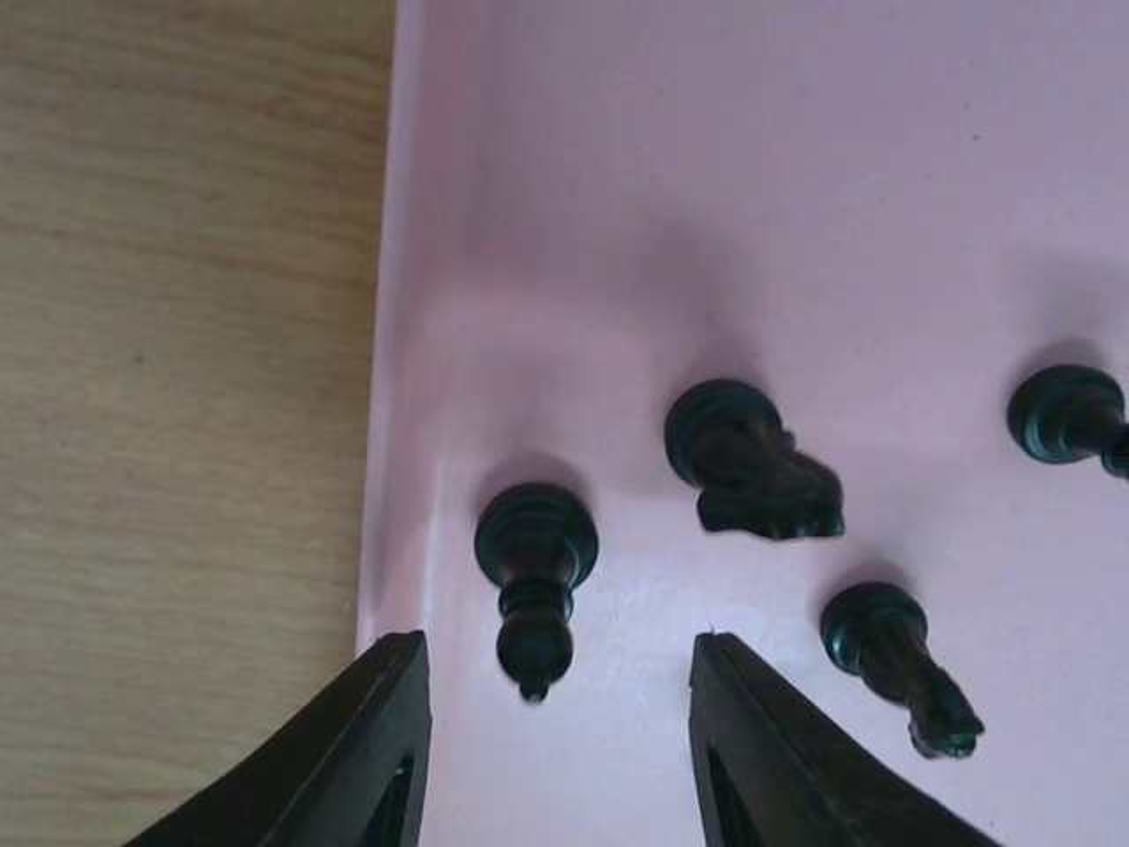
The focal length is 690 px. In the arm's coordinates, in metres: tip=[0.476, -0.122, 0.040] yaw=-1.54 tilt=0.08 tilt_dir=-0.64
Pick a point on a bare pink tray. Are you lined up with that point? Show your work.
Bare pink tray: at (852, 207)
Where the gripper would land: (555, 581)
Gap right in the picture ≈ 0.041 m
Gap up in the picture ≈ 0.061 m
Picture right, in the arm's axes = (cos(yaw), sin(yaw)) = (cos(-1.54), sin(-1.54)) = (0.031, -1.000)
Picture up, in the arm's axes = (-sin(yaw), cos(yaw)) = (1.000, 0.031)
Move = gap right × picture right + gap up × picture up = 0.041 × (0.031, -1.000) + 0.061 × (1.000, 0.031) = (0.062, -0.039) m
Goal = tip + move = (0.476, -0.122) + (0.062, -0.039) = (0.538, -0.161) m
Length of the move = √(0.062² + (-0.039)²) = 0.073 m
Lined up (within 0.02 m)? 0.073 ≥ 0.02, so no
